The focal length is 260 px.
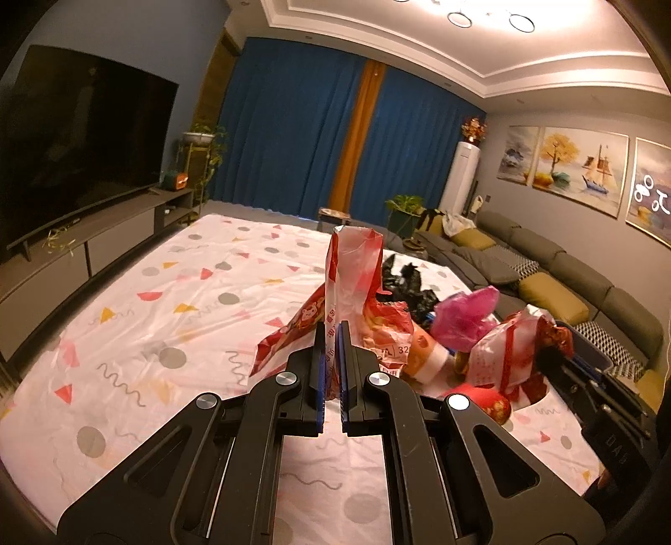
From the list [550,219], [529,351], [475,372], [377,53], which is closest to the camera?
[529,351]

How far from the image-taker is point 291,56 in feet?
8.02

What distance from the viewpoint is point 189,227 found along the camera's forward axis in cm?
54.3

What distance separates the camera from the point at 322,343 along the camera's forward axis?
0.326 ft

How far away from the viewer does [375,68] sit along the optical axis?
2.60 metres

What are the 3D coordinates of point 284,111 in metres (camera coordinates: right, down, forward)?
(-0.607, -1.957, 2.759)

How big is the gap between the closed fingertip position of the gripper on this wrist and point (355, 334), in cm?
1.7

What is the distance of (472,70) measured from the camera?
6.966ft

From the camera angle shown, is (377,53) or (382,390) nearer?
(382,390)

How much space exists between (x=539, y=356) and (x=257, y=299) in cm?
35.3

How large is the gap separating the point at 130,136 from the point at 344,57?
109.46 inches

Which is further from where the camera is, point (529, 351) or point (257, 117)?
point (257, 117)

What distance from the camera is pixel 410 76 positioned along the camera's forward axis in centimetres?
265.9

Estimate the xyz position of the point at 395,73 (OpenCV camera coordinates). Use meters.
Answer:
(0.838, -2.591, 2.639)

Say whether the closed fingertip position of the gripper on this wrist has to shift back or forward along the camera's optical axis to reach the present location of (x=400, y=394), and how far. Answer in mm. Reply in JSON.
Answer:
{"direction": "back", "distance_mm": 61}

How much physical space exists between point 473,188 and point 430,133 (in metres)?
0.99

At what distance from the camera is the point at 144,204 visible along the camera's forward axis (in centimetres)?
128.3

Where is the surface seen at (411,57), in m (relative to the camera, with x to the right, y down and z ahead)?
(0.963, -2.560, 2.230)

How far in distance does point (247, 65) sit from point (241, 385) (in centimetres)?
365.8

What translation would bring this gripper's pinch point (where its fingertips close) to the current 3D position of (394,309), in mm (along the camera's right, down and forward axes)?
(41, -6, 34)

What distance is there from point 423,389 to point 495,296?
0.15m

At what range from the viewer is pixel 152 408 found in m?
0.16

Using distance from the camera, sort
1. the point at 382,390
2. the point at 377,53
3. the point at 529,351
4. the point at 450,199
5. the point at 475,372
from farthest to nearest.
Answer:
the point at 450,199 → the point at 377,53 → the point at 475,372 → the point at 529,351 → the point at 382,390

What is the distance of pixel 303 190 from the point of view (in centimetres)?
319.3

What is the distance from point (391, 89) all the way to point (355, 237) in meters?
3.58

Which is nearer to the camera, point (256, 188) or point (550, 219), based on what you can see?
point (550, 219)

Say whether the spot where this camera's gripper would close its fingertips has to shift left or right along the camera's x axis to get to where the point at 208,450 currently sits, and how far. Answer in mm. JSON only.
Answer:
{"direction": "left", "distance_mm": 32}
